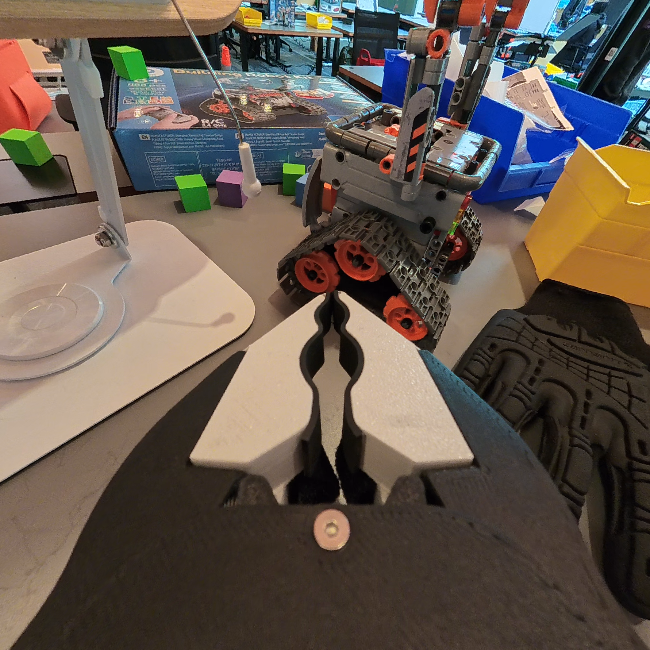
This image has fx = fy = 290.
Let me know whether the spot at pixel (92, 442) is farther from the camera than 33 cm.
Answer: No.
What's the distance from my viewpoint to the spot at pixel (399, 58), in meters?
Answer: That's 0.422 m.
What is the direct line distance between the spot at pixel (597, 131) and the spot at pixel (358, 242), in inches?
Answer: They're about 18.4 in apart.
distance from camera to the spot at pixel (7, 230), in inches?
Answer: I'd say 10.1 in.
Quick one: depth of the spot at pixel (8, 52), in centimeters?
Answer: Roughly 108.3 cm.
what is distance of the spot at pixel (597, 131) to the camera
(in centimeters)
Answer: Depth: 39.5 cm.
